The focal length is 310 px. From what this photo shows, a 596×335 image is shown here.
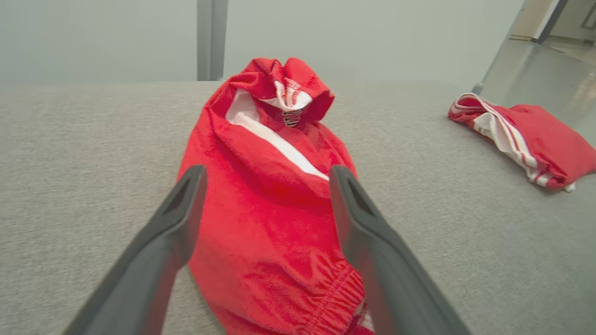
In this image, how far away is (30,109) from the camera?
0.296 m

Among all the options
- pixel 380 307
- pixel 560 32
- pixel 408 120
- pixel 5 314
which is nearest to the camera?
pixel 380 307

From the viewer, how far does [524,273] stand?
27.8cm

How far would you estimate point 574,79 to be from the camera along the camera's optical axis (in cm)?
307.6

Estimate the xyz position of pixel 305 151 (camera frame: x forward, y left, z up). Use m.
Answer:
(0.238, -0.006, 0.012)

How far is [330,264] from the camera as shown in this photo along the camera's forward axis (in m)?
0.168

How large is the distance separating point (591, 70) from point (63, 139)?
15.283ft

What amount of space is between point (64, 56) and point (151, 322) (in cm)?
75.9

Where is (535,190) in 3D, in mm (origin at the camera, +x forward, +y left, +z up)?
(379, -271, -25)

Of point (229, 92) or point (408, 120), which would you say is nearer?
point (229, 92)

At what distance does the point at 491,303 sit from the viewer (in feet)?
0.813

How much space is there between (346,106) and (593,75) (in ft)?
13.518

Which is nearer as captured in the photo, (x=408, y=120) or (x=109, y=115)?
(x=109, y=115)

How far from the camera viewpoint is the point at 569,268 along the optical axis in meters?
0.298

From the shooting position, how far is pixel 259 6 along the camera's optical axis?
0.709m

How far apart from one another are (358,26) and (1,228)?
86.9 cm

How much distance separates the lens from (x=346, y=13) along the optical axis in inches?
31.79

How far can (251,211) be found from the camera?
0.647 feet

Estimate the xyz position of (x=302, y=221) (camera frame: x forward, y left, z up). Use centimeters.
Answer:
(20.0, -0.3, -3.4)

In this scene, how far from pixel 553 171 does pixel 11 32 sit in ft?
3.002

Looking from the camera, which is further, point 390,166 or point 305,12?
point 305,12

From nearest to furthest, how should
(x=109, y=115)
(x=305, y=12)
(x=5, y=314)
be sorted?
(x=5, y=314) < (x=109, y=115) < (x=305, y=12)

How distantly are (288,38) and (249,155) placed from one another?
65.7 cm
